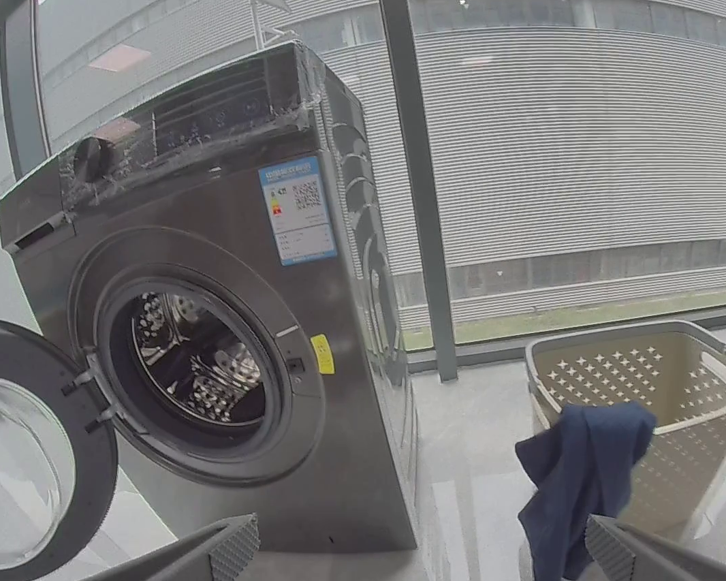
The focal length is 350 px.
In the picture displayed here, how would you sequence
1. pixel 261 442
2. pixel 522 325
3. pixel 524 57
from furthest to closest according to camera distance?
pixel 522 325, pixel 524 57, pixel 261 442

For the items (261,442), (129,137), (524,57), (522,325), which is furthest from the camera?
(522,325)

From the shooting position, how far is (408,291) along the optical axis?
1.20m

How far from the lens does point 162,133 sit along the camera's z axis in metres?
0.37

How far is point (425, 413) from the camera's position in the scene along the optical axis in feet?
3.30

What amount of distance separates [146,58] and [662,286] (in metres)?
2.09

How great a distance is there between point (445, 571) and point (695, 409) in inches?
23.61

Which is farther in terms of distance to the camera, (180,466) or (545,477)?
(180,466)

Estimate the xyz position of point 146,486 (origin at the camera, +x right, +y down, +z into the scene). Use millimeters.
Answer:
(-473, 393, 621)

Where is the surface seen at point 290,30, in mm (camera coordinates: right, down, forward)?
(-242, -807, 980)

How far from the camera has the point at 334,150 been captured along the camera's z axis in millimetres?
398

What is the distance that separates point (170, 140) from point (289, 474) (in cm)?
50.3

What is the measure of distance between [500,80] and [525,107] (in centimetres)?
11.6

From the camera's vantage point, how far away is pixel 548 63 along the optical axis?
934 millimetres

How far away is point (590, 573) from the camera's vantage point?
1.381 ft

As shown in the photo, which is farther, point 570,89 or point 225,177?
point 570,89

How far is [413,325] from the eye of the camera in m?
1.24

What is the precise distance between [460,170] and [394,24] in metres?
0.47

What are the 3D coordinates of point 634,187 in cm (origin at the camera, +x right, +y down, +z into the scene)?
(92.2, -39.2, 100.3)

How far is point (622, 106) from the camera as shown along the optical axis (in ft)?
3.05

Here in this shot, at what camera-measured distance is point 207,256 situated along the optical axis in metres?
0.43

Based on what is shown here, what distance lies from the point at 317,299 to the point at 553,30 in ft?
3.81

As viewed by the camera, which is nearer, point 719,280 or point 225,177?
point 225,177
